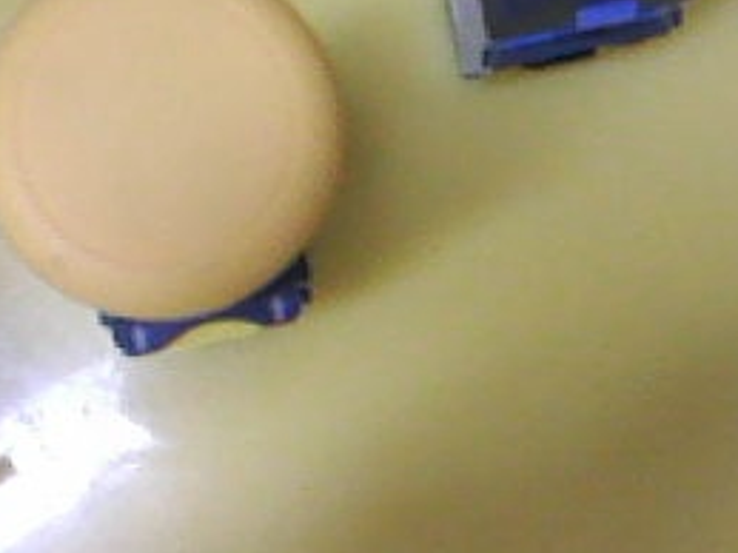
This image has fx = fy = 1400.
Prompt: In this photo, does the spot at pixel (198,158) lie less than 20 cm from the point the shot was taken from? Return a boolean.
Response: true

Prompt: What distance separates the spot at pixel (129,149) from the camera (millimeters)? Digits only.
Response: 145

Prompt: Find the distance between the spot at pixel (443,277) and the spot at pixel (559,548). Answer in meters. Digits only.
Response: 0.046

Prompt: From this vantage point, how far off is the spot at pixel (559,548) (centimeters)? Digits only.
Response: 22.2

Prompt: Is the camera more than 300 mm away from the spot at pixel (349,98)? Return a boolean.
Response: false

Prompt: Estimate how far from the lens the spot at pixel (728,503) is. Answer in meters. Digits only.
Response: 0.225

